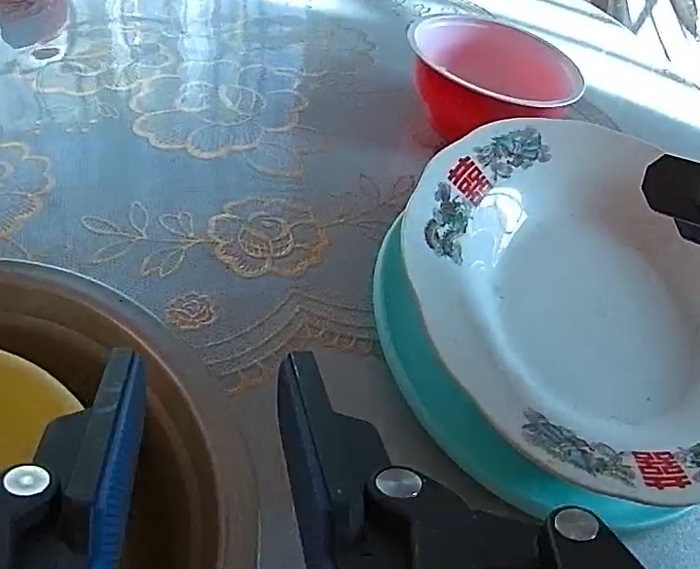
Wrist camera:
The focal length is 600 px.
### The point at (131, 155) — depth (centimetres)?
30.8 cm

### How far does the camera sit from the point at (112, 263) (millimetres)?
255 mm

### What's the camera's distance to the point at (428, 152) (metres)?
0.352 m

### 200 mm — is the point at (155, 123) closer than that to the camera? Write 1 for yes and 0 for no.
0

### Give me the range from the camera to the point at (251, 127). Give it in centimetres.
34.2 cm

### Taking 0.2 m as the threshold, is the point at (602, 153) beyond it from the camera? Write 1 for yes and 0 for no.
1

